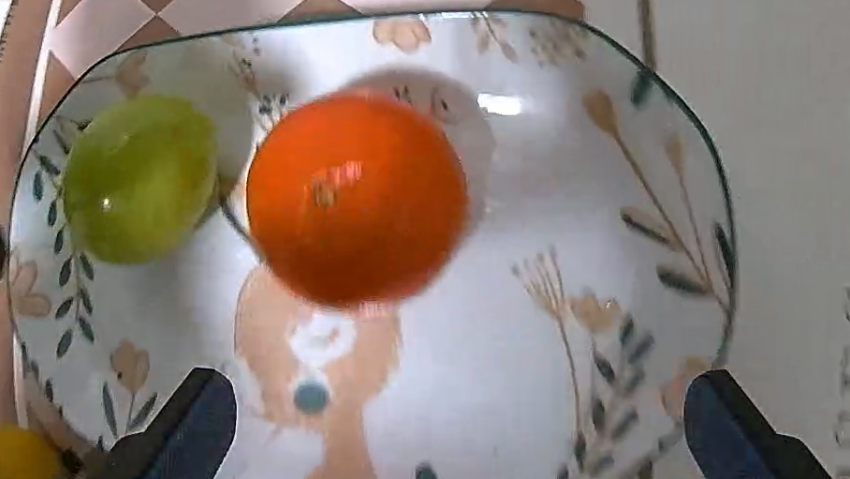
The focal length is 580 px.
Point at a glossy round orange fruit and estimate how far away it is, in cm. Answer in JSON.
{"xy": [358, 197], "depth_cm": 14.3}
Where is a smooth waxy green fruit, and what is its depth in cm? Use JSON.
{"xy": [139, 179], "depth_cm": 16.0}
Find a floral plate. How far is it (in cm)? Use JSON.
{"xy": [649, 176], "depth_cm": 17.1}
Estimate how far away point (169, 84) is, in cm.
19.9
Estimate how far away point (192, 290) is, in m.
0.200
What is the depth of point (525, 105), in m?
0.184
